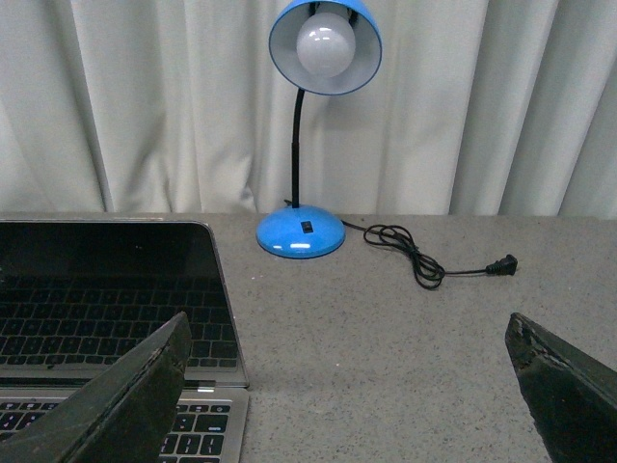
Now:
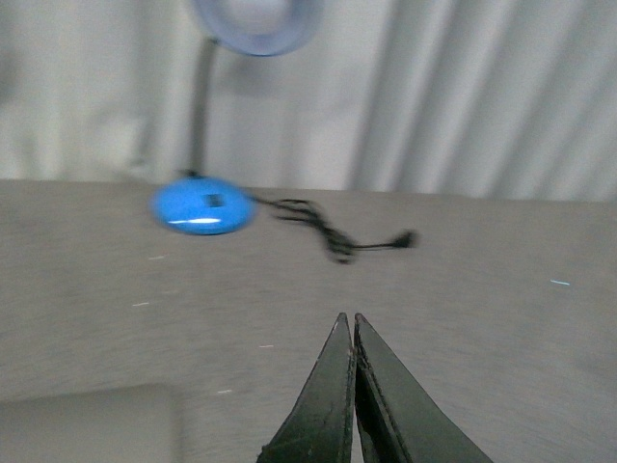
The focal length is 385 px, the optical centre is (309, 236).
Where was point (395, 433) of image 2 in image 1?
on the gripper
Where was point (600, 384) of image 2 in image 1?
out of view
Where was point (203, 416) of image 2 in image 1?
[271, 420]
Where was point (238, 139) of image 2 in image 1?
[332, 170]
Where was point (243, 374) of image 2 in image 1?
[312, 388]
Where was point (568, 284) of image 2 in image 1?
out of view
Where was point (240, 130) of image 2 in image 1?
[333, 162]
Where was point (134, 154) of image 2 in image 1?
[243, 188]
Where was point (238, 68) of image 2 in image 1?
[329, 106]
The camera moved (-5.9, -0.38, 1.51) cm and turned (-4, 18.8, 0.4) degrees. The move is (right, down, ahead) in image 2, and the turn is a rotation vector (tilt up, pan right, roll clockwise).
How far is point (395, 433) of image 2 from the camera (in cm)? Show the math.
Same point in image 1: it moves with the camera, so can't triangulate
Depth by eye ~ 6.5 cm
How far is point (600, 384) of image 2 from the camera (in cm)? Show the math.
Same point in image 1: out of view, so can't triangulate
Depth by eye ~ 40.6 cm
